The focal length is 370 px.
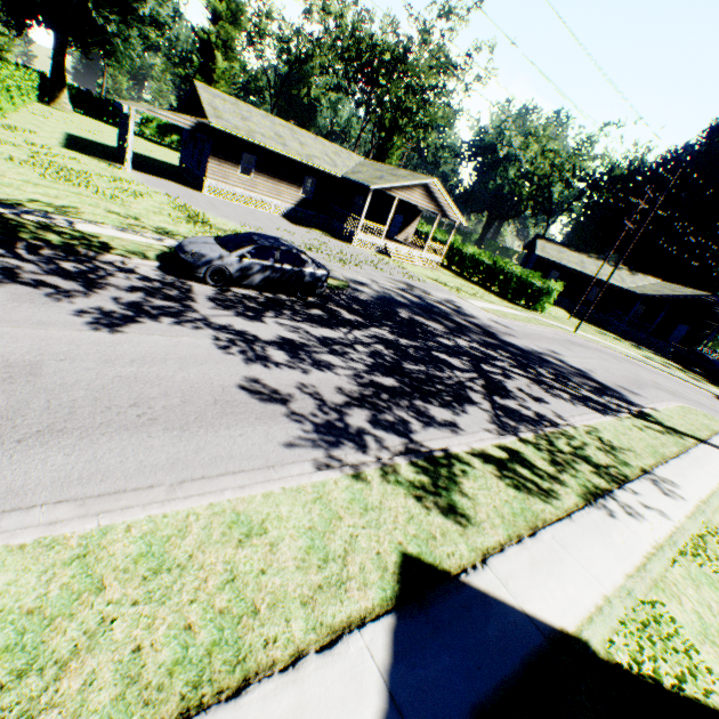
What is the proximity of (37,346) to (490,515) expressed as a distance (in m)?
8.06

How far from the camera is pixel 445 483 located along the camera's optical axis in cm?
645

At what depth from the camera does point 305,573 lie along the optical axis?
4.15 meters

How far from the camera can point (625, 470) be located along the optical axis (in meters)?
9.46

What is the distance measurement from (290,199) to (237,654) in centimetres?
3052

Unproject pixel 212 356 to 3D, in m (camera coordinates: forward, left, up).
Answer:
(7.66, 3.07, 0.06)

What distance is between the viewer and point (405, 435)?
7.58 m

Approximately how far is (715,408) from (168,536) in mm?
28897

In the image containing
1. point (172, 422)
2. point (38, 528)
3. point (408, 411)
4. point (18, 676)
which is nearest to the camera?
point (18, 676)

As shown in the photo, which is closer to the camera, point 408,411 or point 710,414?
point 408,411

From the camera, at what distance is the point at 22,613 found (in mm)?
3035

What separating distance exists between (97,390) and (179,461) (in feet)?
6.33

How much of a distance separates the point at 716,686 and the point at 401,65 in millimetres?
60246

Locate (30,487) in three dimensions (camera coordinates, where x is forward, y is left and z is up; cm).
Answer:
(406, 364, -142)

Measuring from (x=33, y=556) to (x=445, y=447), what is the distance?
628 centimetres

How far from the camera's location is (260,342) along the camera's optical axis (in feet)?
29.3

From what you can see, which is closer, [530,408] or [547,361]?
[530,408]

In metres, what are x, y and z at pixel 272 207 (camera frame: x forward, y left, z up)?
(28.81, 6.89, 12.03)

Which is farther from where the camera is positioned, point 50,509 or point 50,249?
point 50,249

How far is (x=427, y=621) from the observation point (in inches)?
164

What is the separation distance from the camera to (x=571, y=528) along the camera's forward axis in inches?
258

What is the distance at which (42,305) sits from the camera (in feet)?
23.6

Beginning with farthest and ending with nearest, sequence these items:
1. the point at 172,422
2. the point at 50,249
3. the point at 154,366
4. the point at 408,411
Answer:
the point at 50,249, the point at 408,411, the point at 154,366, the point at 172,422
